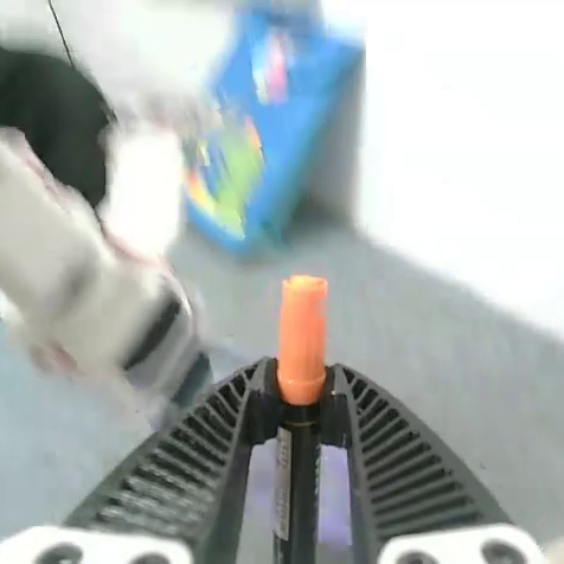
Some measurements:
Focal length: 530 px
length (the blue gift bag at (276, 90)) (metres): 0.287
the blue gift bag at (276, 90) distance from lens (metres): 0.652
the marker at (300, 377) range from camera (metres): 0.122
